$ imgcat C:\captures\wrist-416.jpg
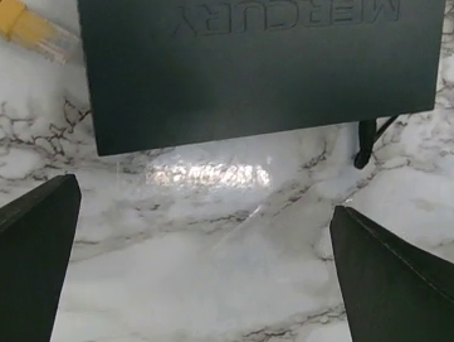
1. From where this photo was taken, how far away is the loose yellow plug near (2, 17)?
Close to 16.7 centimeters.
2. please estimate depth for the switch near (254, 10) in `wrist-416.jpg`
About 19.2 centimeters from the camera.
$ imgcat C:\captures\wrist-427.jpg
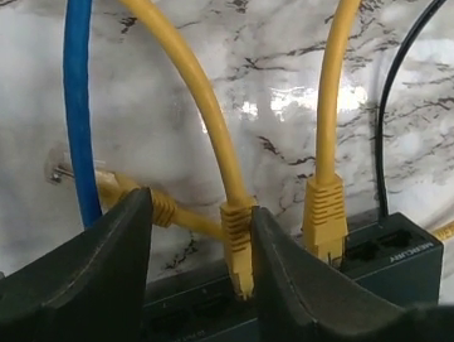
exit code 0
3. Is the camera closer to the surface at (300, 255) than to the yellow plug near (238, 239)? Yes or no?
Yes
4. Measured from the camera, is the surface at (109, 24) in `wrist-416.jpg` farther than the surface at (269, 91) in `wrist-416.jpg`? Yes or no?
No
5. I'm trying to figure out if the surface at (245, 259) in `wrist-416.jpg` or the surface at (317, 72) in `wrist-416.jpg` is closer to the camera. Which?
The surface at (317, 72) in `wrist-416.jpg` is closest.
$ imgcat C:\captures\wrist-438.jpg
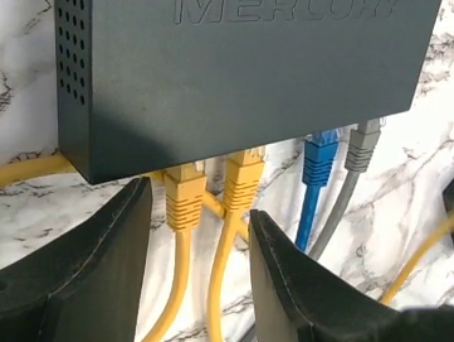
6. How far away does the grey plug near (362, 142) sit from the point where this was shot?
It's 23.2 centimeters away.
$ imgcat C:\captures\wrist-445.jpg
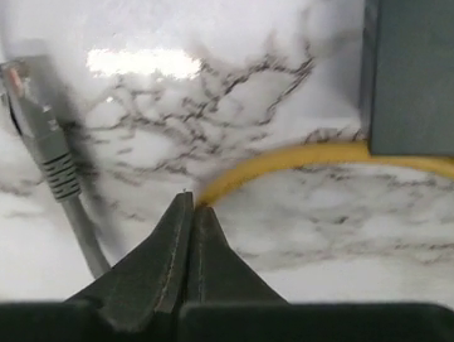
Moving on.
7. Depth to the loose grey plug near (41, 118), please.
Somewhere near 13.9 centimeters.
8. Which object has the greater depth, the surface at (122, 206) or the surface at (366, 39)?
The surface at (122, 206) lies farther out.
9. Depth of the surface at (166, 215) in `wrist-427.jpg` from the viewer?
16.2 centimeters.
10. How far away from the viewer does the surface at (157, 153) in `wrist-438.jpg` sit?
14.7 centimeters from the camera.
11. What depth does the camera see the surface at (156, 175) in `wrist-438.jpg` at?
About 18.5 centimeters from the camera.
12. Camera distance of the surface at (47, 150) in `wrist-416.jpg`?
Close to 21.0 centimeters.
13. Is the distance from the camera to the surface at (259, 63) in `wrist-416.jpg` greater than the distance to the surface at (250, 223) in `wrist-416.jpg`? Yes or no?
No
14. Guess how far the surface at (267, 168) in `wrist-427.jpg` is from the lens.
That's 17.8 centimeters.
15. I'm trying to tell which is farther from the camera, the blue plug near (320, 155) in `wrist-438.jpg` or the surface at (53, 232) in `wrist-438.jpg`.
The more distant is the blue plug near (320, 155) in `wrist-438.jpg`.
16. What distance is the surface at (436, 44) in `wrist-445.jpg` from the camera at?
I'd say 10.0 centimeters.
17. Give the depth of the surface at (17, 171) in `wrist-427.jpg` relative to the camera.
Estimated at 14.8 centimeters.
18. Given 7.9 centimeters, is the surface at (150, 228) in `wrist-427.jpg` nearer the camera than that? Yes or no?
No
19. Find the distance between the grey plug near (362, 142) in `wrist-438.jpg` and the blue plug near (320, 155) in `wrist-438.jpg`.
It comes to 3.0 centimeters.
